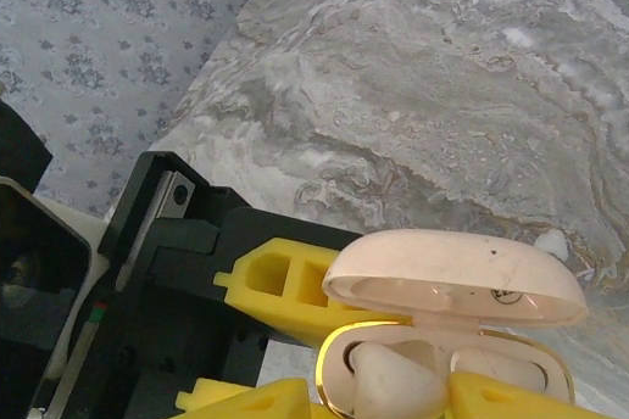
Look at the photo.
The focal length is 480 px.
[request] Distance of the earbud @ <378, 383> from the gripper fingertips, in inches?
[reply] I estimate 0.2 in.
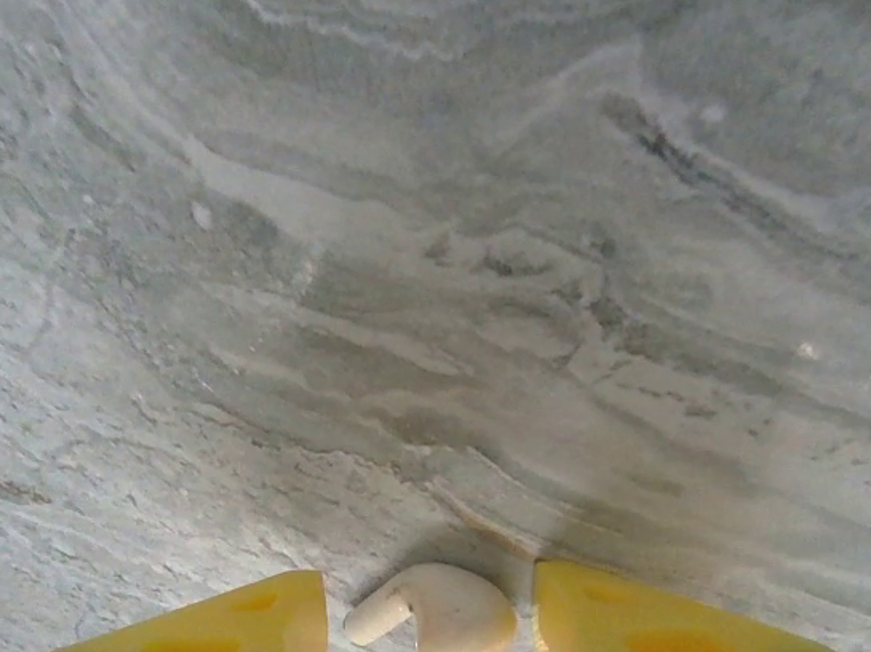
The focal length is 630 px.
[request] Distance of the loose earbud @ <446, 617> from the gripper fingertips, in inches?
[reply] I estimate 0.2 in.
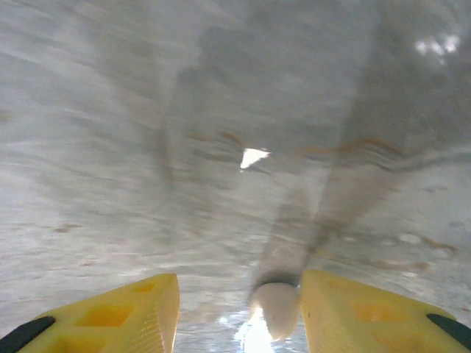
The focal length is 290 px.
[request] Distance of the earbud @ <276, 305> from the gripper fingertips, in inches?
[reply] I estimate 0.7 in.
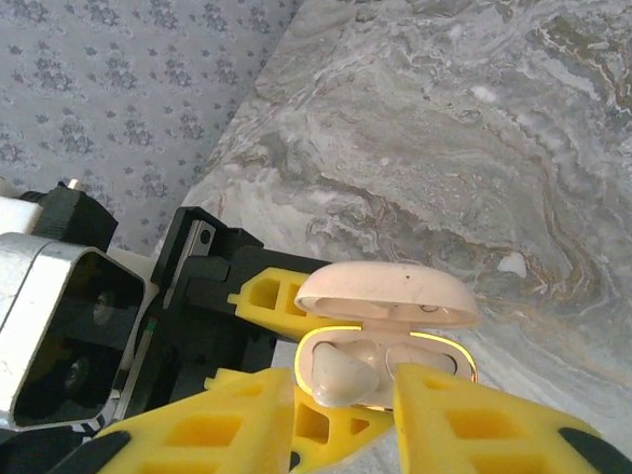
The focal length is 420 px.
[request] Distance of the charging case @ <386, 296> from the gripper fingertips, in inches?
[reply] I estimate 1.1 in.
